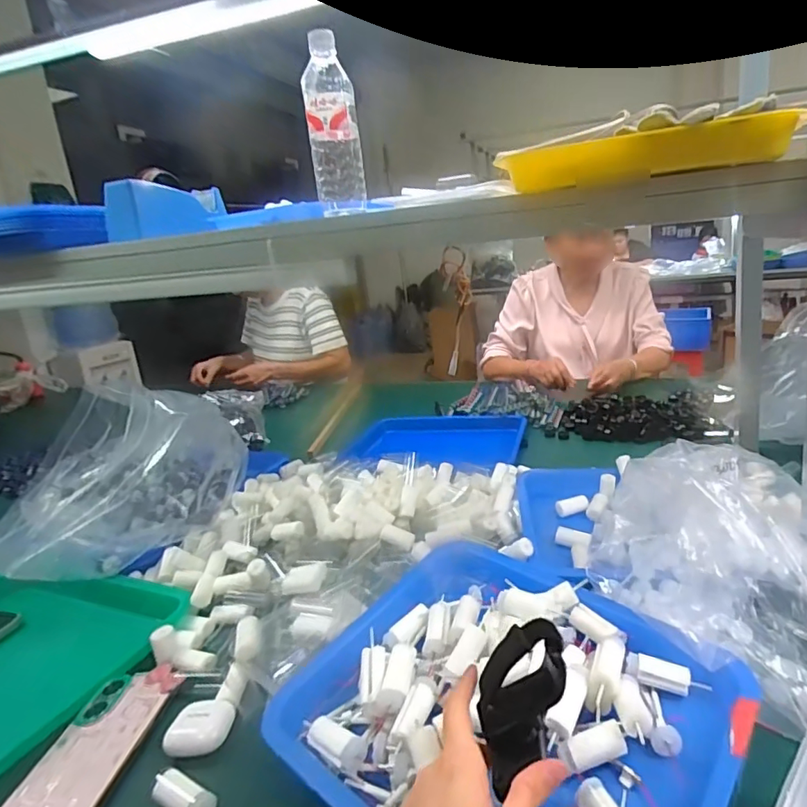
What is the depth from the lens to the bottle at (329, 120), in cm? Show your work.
Edges: (317, 28), (344, 211)
True size across the view ~ 24.3 cm
Apparent size = sqrt((344 - 317)**2 + (211 - 28)**2) = 185 px
Focal length ~ 520 px
Distance from the camera = focal length * true size / apparent size = 520 * 24.3 / 185 = 68.3 cm
